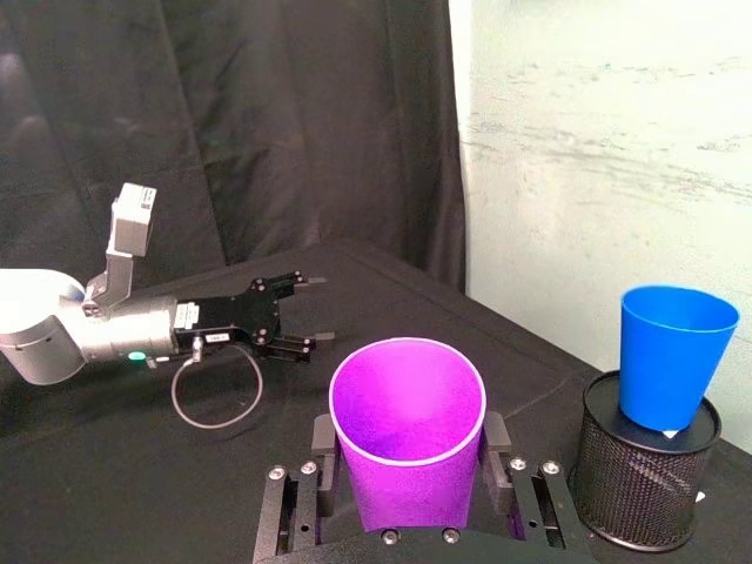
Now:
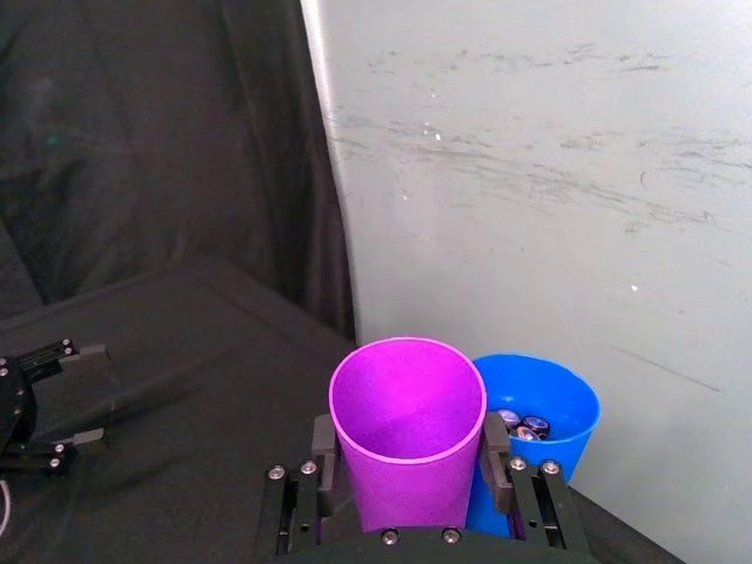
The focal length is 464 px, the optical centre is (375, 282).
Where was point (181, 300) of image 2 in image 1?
[336, 269]
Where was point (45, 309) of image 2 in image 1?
[226, 269]
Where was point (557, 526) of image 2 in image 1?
on the gripper
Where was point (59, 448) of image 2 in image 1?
[306, 341]
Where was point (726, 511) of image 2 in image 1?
out of view
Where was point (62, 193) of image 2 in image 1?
[250, 176]
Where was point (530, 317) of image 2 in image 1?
hidden
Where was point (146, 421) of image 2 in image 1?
[329, 351]
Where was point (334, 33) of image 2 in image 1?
[476, 48]
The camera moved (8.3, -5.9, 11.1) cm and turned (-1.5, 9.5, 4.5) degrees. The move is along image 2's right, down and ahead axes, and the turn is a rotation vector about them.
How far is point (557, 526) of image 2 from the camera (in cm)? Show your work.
Same point in image 1: it moves with the camera, so can't triangulate
Estimated depth ≈ 12.3 cm
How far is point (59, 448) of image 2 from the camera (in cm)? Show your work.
Same point in image 1: (306, 341)
Lens distortion: small
Without the rotation = (306, 341) rotated by (1.5, -9.5, -4.5) degrees = (230, 339)
Parallax in x = 230 - 59 = 171 px
Pixels from centre = 230 - 375 = -145 px
Depth = (focal length * move right - pixels from centre * move ahead) / parallax = (464 * 8.3 - (-145) * 11.1) / 171 = (3851.2 - (-1609.5)) / 171 = 5460.7 / 171 = 31.9 cm
